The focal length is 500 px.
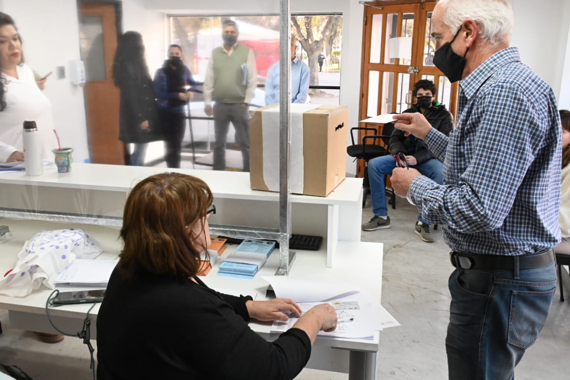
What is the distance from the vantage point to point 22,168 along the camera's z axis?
2.04 meters

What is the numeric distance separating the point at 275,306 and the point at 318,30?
6.59 m

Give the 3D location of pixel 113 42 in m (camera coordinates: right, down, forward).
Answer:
(-0.64, -0.55, 1.86)

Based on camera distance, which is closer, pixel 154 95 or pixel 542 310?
pixel 542 310

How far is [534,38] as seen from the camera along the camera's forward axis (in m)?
4.44

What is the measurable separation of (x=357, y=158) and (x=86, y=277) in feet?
13.0

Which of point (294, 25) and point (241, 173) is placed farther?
point (294, 25)

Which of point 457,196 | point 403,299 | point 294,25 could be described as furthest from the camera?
point 294,25

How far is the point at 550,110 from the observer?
3.93ft

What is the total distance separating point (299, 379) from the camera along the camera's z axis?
7.84ft

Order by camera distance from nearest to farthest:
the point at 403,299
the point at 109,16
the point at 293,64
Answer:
the point at 109,16 < the point at 403,299 < the point at 293,64

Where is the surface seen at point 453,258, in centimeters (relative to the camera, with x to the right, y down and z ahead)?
(48, 19, 143)

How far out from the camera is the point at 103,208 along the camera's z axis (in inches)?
80.4

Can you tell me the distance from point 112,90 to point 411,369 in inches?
73.6

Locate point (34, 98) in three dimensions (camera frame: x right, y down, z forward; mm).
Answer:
(-987, -361, 1971)

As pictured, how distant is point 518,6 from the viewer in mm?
4446

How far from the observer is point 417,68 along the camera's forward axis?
5227 mm

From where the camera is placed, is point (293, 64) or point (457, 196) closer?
point (457, 196)

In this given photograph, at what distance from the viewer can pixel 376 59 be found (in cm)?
577

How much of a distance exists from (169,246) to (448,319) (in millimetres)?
2255

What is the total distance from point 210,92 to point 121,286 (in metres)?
0.92

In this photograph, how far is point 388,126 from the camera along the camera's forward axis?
527 cm

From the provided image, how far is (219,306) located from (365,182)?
445 centimetres
